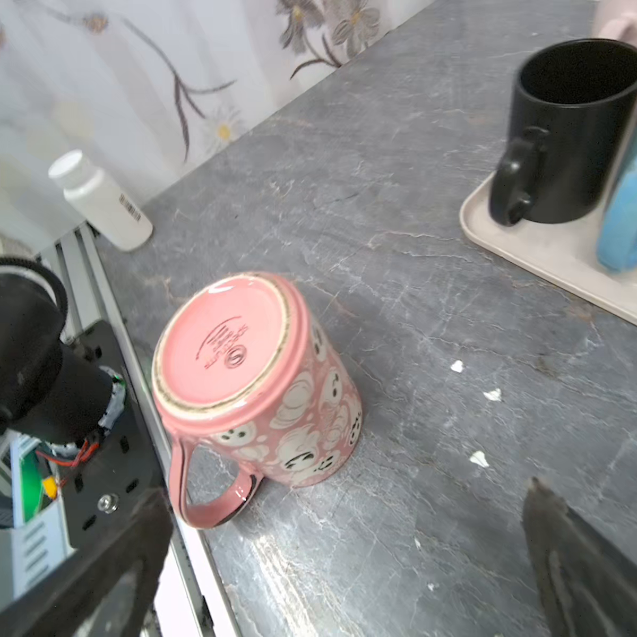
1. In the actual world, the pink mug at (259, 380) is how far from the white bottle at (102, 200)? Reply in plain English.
As the crow flies, the pink mug to the white bottle is 37.3cm.
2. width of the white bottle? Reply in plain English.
The width of the white bottle is 5.2cm.
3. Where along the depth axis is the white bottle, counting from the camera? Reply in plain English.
Along the camera's viewing axis, the white bottle is 40.8cm out.
